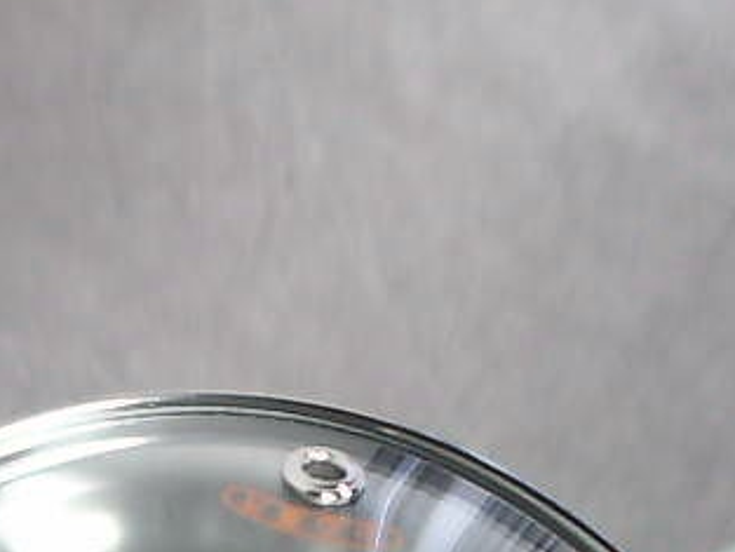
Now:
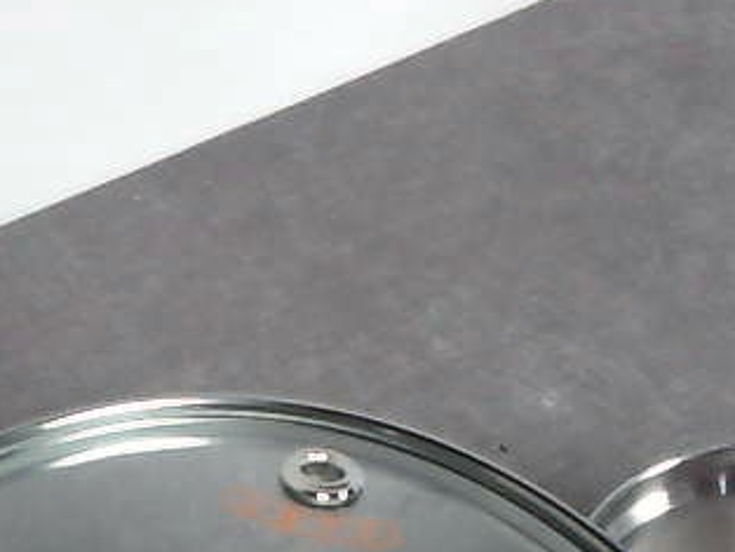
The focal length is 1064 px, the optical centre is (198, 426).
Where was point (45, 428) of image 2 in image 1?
moved
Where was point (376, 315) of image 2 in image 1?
out of view
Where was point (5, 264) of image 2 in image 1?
out of view
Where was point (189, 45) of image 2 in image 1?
out of view
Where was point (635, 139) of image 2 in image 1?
[83, 70]
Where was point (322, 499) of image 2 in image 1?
moved
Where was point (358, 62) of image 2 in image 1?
out of view
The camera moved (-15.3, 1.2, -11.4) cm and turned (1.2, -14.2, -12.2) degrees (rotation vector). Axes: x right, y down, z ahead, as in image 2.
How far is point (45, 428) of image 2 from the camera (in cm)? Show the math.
Match in image 1: it moved, so can't triangulate
Depth ≈ 18.1 cm
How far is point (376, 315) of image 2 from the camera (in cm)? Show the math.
Match in image 1: out of view, so can't triangulate
Depth ≈ 57.1 cm
